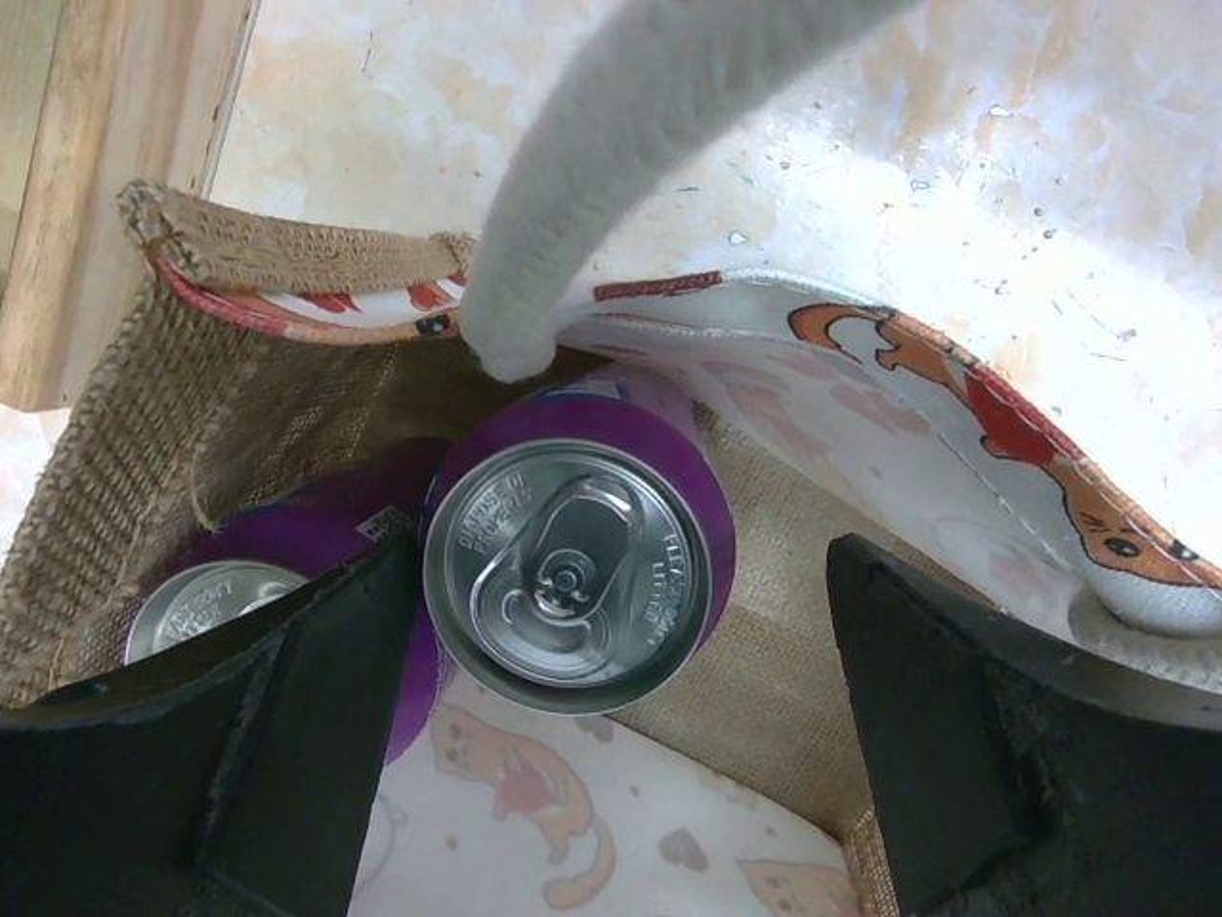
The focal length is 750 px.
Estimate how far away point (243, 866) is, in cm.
8.2
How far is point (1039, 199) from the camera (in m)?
0.221
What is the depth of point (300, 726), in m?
0.096
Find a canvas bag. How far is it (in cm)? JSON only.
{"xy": [104, 526], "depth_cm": 12.0}
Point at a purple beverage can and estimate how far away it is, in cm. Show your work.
Pixel: (579, 524)
Opposite edges: (523, 402), (629, 703)
Size in the image = √((629 - 523)² + (703 - 402)²) = 319 px
Actual size ≈ 5.9 cm
Distance from the camera = focal length · actual size / size in the image = 750 · 5.9 / 319 = 13.9 cm
